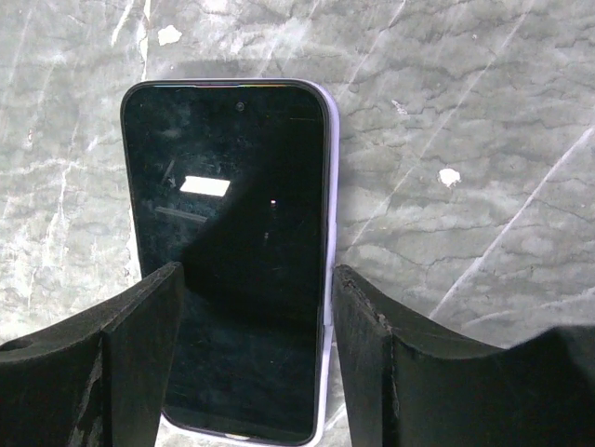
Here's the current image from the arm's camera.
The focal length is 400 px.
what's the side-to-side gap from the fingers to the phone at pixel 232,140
Left: 8 millimeters.
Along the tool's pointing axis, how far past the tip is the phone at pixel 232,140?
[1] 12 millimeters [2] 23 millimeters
2
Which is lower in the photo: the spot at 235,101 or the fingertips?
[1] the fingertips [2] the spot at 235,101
1
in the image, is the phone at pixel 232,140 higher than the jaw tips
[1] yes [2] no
1
